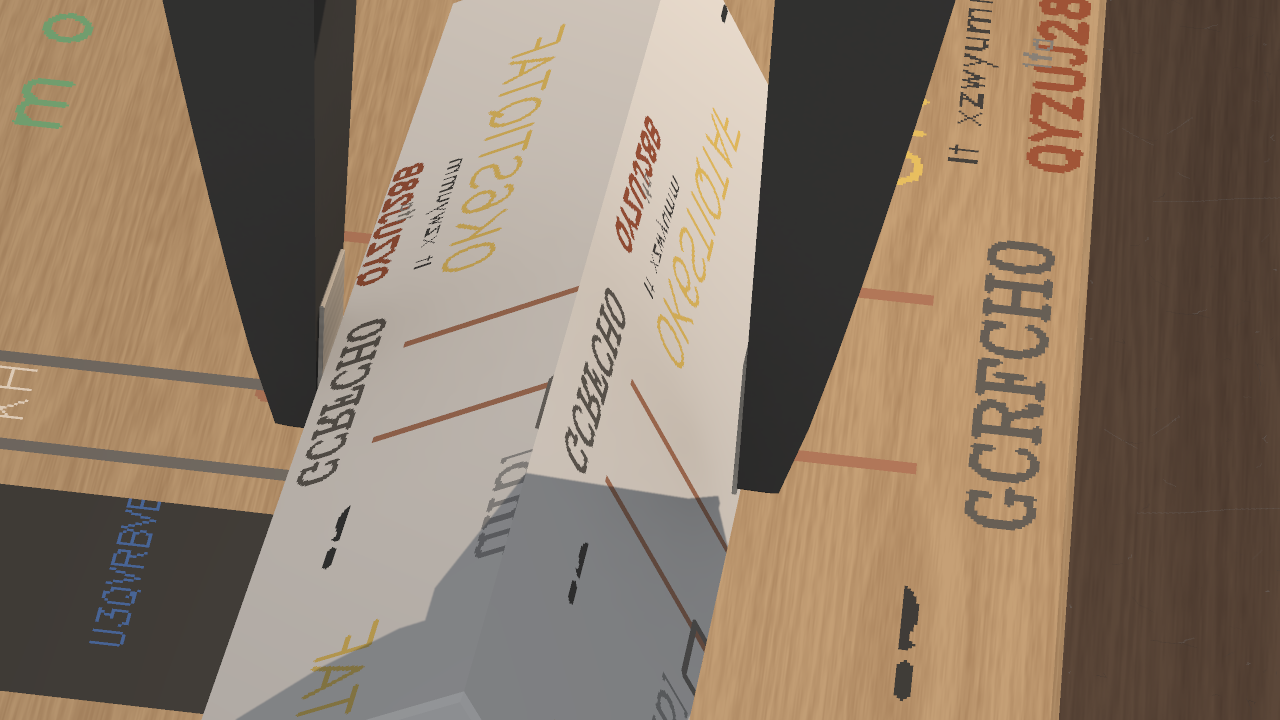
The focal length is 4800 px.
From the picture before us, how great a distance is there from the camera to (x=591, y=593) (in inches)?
24.24

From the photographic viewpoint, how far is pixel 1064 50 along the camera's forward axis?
1279 mm

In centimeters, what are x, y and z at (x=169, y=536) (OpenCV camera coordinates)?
(-11.1, 4.2, 113.0)

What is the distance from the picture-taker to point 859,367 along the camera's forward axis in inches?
46.61

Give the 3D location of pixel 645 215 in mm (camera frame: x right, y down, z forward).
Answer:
(1, -20, 671)

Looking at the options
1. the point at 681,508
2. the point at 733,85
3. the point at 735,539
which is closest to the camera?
the point at 681,508

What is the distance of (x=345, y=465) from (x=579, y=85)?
0.281ft

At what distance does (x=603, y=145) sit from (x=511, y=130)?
0.02m

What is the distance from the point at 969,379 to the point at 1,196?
0.25 metres

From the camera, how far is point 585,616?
0.61 metres

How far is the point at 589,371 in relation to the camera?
2.088 ft

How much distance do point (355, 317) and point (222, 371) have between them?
0.51 metres

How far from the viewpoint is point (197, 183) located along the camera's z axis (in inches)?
48.16

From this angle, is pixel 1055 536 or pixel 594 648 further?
pixel 1055 536

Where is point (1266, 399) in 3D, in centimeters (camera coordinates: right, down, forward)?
(29.1, 1.8, 222.5)

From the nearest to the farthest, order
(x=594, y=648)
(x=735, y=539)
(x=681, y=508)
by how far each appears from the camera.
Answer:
1. (x=594, y=648)
2. (x=681, y=508)
3. (x=735, y=539)

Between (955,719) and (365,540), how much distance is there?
501 mm

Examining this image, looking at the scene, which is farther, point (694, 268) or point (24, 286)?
point (24, 286)

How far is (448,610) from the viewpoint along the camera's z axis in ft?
1.93

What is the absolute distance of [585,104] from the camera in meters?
0.69

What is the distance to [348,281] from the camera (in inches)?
47.19

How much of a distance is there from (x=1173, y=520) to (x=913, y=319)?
0.98 m

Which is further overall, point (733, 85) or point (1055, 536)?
point (1055, 536)
